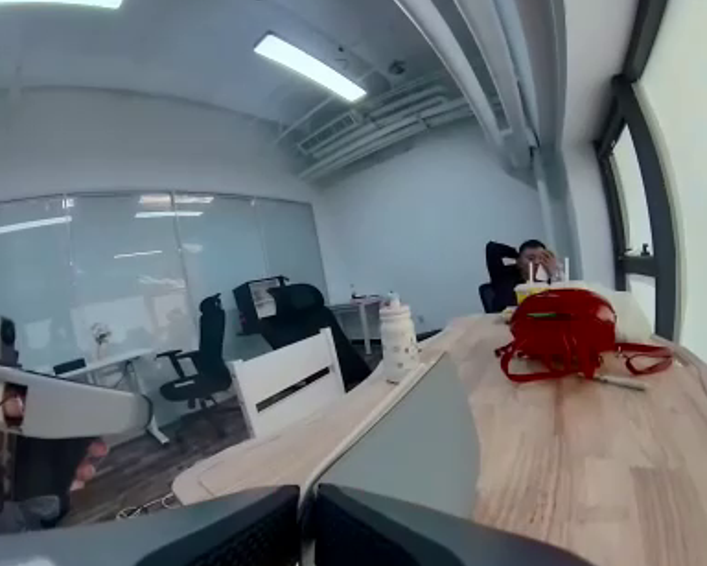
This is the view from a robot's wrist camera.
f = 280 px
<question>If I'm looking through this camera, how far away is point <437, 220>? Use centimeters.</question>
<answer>It's 349.3 centimeters away.</answer>
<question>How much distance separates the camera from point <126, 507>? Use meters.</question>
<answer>Its depth is about 0.879 meters.</answer>
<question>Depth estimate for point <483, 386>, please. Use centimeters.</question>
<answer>Point <483, 386> sits about 49.4 centimeters away.</answer>
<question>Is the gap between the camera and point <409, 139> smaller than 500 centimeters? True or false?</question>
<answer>true</answer>
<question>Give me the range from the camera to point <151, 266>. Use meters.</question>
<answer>Depth: 2.353 meters.</answer>
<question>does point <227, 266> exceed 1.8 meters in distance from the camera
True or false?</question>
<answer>true</answer>
